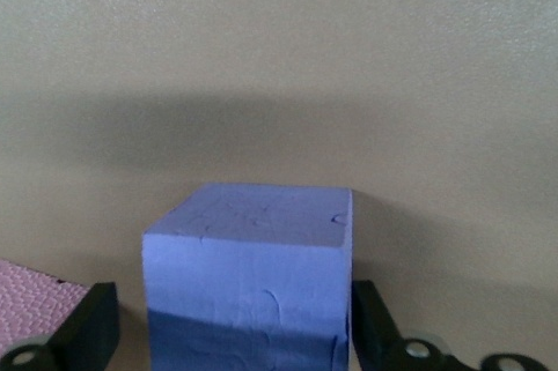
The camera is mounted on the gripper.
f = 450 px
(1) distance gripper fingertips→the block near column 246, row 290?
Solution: 4.1 cm
